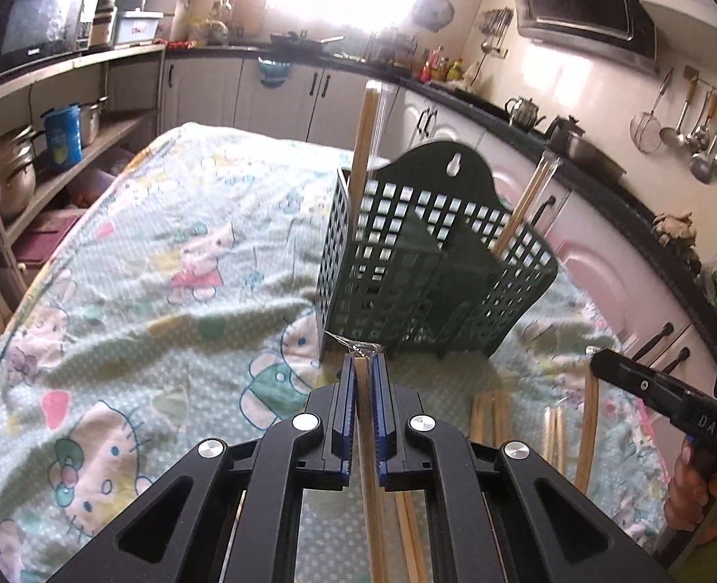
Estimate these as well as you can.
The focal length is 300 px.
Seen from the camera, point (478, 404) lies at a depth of 22.8 cm.
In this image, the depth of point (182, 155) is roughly 39.6 cm.
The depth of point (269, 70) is 108.6 cm.
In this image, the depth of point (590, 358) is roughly 14.2 cm.
